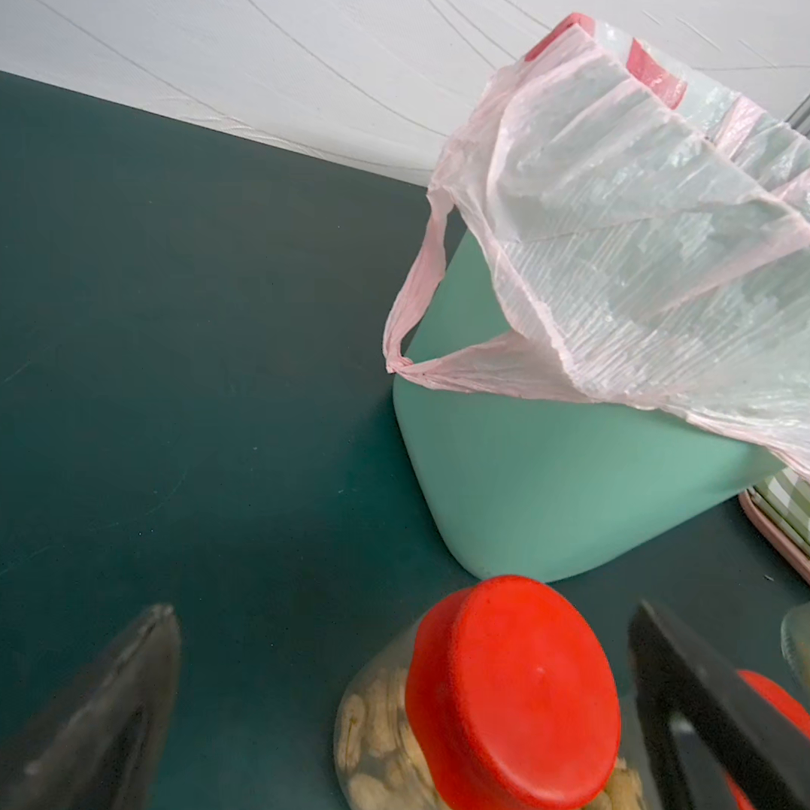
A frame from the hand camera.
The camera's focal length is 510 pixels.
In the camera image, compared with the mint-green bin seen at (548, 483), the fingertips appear lower.
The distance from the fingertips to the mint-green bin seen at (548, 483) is 7.0 in.
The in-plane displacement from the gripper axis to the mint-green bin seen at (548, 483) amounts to 2.9 in right and 3.2 in down.
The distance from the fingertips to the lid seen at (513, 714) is 3.4 in.
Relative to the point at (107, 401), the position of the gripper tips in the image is lower.
